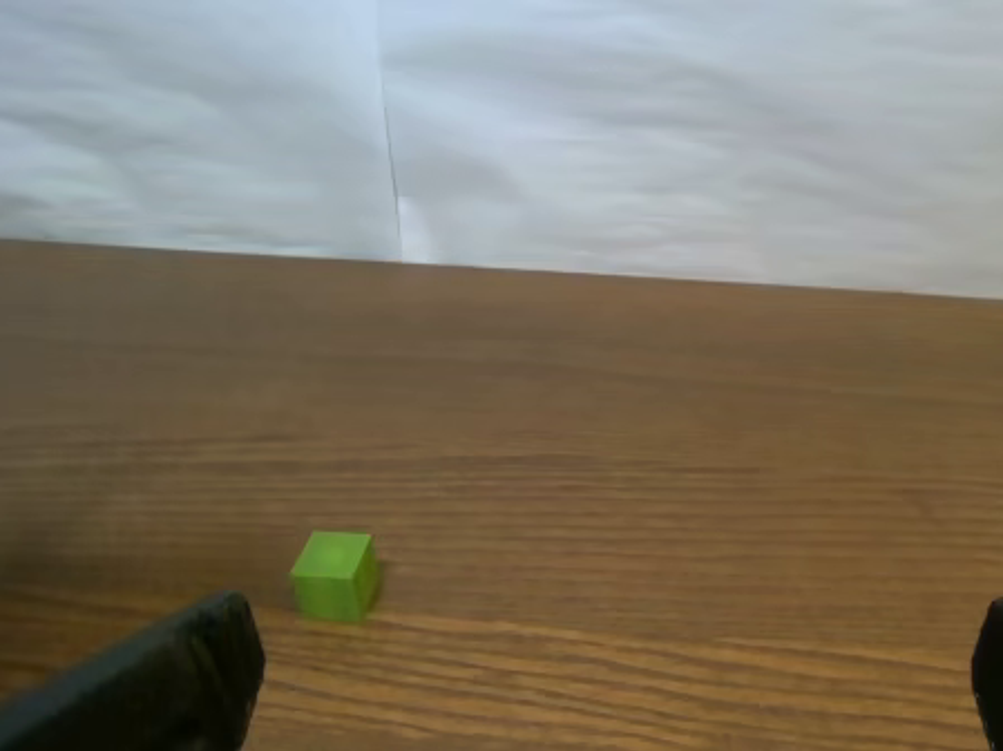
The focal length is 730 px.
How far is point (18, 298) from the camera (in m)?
0.567
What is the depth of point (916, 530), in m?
0.379
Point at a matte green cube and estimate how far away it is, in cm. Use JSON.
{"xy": [336, 573], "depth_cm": 30.2}
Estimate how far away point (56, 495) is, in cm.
37.6
